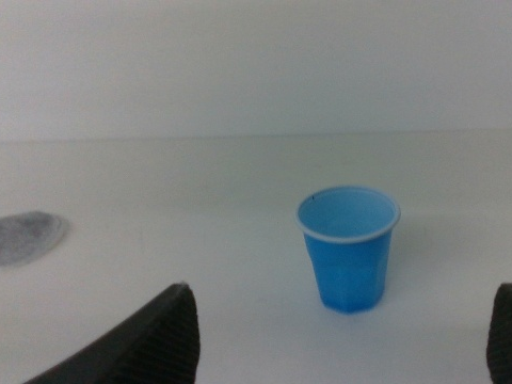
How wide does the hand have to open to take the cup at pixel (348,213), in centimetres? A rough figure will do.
about 6 centimetres

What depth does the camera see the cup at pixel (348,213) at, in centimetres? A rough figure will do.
about 35 centimetres

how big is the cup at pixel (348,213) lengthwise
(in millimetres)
about 89 millimetres

